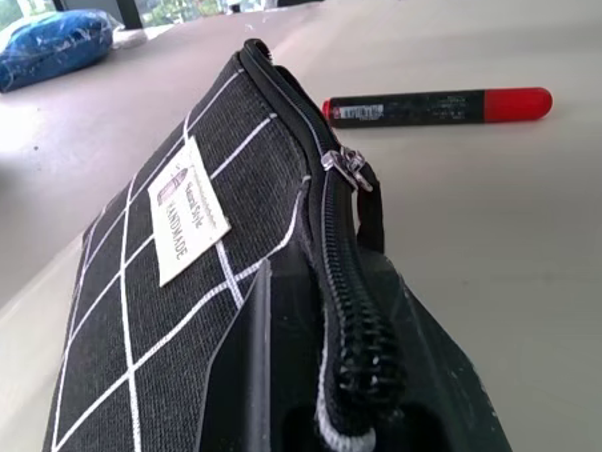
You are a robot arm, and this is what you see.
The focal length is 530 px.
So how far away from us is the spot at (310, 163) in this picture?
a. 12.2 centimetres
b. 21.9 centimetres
a. 12.2 centimetres
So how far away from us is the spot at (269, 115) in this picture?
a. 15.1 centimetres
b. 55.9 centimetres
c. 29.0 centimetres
a. 15.1 centimetres
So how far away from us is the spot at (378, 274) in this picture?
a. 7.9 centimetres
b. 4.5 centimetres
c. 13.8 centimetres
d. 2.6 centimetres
a. 7.9 centimetres
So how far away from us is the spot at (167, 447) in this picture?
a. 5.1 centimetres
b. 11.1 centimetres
b. 11.1 centimetres
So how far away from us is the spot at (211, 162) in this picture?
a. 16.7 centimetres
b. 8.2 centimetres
a. 16.7 centimetres
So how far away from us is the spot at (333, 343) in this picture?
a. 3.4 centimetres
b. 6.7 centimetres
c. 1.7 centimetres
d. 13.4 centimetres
b. 6.7 centimetres
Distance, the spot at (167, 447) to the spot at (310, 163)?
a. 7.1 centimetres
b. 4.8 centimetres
a. 7.1 centimetres
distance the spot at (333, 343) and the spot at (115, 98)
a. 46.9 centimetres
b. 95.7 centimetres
a. 46.9 centimetres
